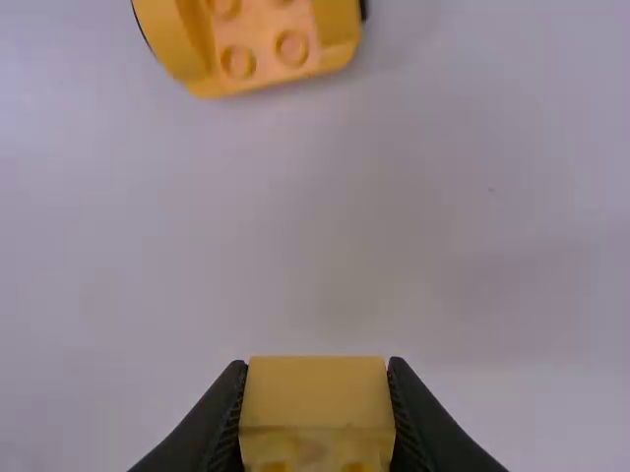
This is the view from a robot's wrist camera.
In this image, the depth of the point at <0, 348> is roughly 7 inches.
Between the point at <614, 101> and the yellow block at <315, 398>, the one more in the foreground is the yellow block at <315, 398>.
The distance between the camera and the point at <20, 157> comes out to 6 inches.
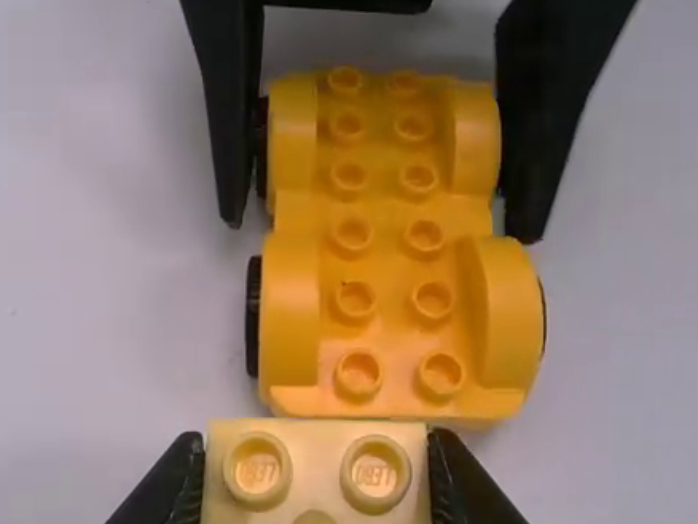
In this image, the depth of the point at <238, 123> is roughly 5 inches.
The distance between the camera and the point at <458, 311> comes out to 5 inches.
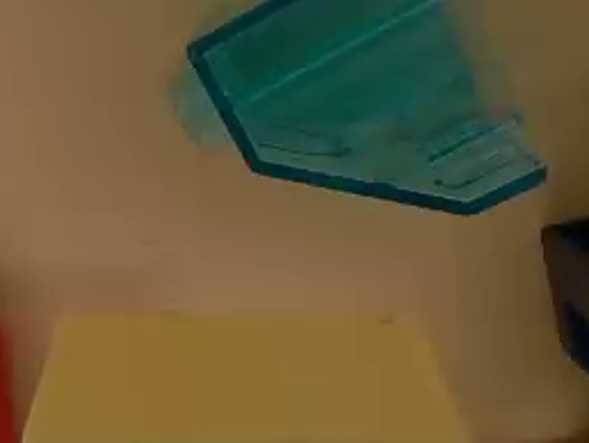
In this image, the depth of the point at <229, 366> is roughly 3 inches.
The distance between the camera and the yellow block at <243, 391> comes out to 3 inches.
